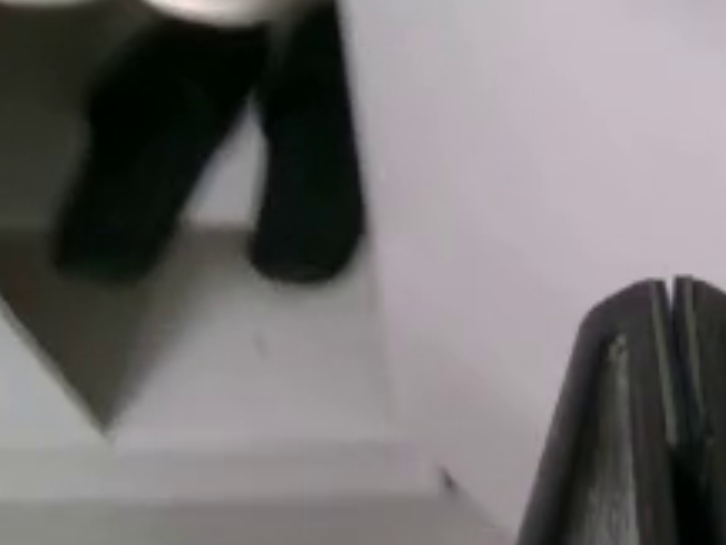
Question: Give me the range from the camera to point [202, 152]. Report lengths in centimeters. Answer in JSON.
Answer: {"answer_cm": 83.8}

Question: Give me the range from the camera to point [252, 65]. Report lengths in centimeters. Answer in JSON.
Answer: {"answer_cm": 86.1}

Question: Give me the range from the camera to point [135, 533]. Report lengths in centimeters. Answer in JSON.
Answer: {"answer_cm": 108.8}

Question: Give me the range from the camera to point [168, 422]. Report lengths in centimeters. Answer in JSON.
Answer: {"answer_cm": 98.5}

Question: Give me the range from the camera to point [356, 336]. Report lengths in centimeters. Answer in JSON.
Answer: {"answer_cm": 99.5}

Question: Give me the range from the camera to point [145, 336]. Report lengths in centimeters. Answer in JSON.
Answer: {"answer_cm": 102.3}

